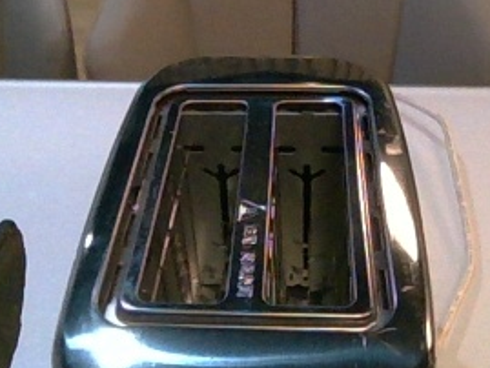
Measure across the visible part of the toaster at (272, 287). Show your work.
Real size ≈ 14.9 cm
Edges: (68, 287), (428, 287)
Apparent size = 428 − 68 = 360 px
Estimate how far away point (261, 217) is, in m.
0.33
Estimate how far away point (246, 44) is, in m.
0.92
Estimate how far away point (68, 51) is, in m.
0.90
